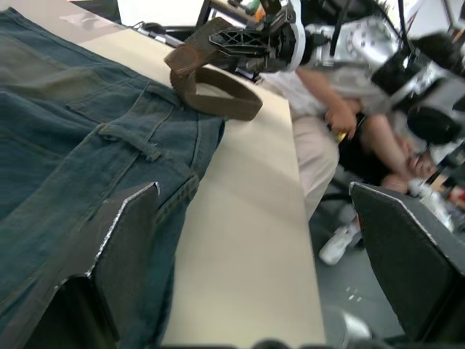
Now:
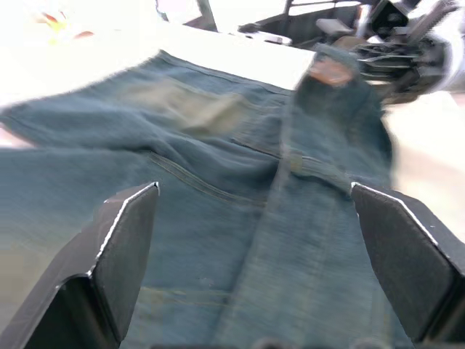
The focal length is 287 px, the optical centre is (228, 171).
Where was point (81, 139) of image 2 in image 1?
out of view
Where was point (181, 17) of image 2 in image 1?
out of view
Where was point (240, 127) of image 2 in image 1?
[78, 97]
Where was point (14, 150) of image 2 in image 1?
out of view
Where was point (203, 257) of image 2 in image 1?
out of view
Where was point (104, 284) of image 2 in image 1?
on the gripper
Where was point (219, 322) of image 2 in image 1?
out of view
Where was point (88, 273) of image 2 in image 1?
on the gripper
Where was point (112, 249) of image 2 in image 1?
on the gripper
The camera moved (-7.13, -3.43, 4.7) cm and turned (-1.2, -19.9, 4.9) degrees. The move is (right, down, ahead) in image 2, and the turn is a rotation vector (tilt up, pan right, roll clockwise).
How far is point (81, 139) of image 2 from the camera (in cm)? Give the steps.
Same point in image 1: out of view, so can't triangulate
Estimated depth: about 26.6 cm
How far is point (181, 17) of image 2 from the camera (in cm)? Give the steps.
Same point in image 1: out of view, so can't triangulate
Estimated depth: about 97.8 cm
